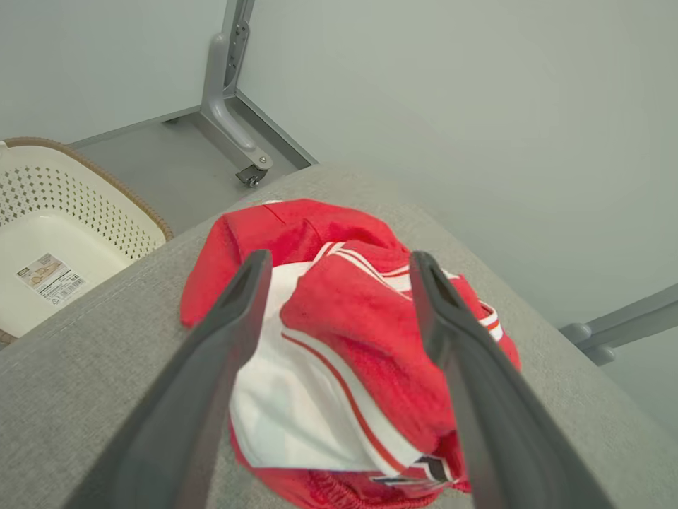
How far is the cream laundry basket located at 20,233 beyond the surface at 533,338 as seen from the camera?
Answer:
153 millimeters
How do the garment located at 337,339 and the surface at 556,48 compare, which is closer to the camera?
Answer:
the garment located at 337,339
Of the surface at 557,367 and the surface at 563,249, which lies nearer to the camera?
Answer:
the surface at 557,367
Estimate, in the real 3D scene, the distance from the cream laundry basket located at 20,233 to the surface at 272,77.
Answer:
581 millimeters
distance from camera to the surface at 272,77?
Answer:
776 millimeters
